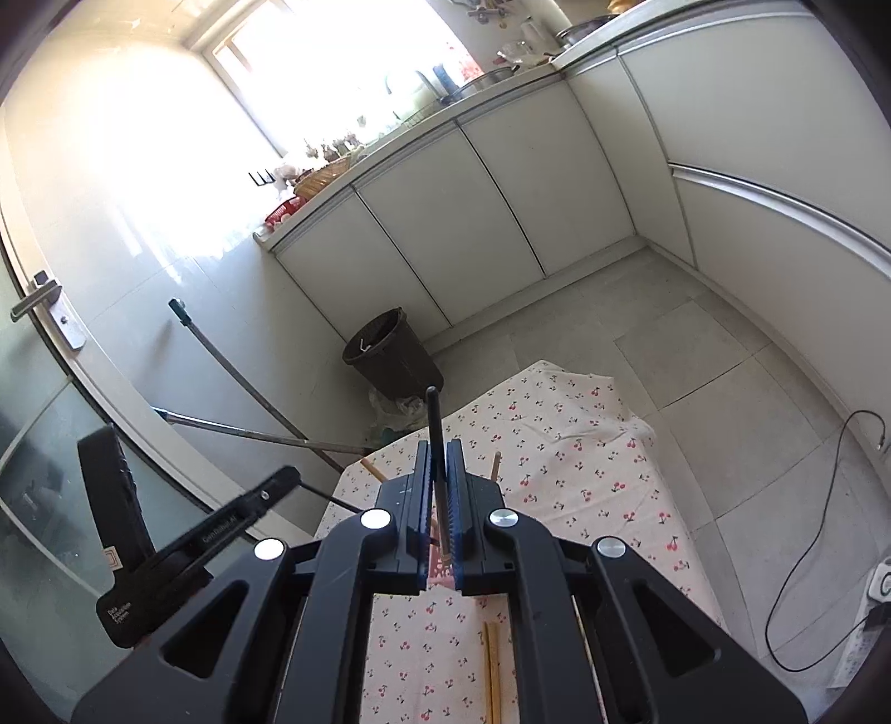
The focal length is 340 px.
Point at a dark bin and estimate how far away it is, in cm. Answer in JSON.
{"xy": [385, 350], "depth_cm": 104.3}
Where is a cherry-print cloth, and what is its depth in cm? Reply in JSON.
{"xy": [577, 456], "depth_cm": 42.6}
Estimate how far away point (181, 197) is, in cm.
77.5
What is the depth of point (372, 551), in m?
0.07
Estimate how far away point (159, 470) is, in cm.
42.1
